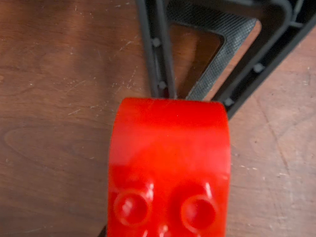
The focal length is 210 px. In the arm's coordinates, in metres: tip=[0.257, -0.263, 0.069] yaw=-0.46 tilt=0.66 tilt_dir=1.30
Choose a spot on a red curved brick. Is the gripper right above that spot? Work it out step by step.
Red curved brick: pixel (167, 176)
Where the gripper would land: (160, 228)
Offset right in the picture ≈ 0.007 m
Offset up in the picture ≈ 0.025 m
Picture right, in the arm's axes = (cos(yaw), sin(yaw)) = (cos(-0.46), sin(-0.46)) = (0.896, -0.444)
Picture up, in the arm's axes = (-sin(yaw), cos(yaw)) = (0.444, 0.896)
Move = offset right · picture right + offset up · picture up = 0.007 · (0.896, -0.444) + 0.025 · (0.444, 0.896) = (0.017, 0.019) m
Target = tip + move = (0.257, -0.263) + (0.017, 0.019) = (0.274, -0.244) m
Distance to move = √(0.017² + 0.019²) = 0.025 m
Lined up (within 0.02 m)? 0.025 ≥ 0.02, so no
